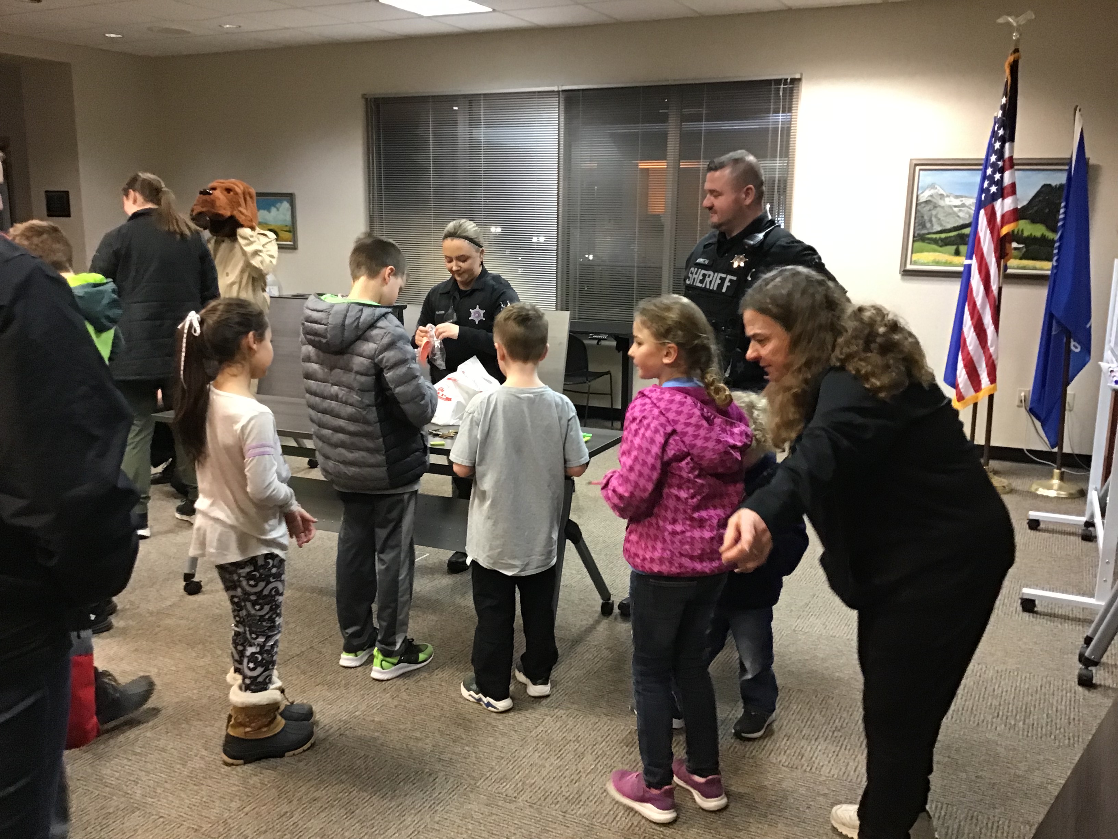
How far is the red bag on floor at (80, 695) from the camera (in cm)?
209.8
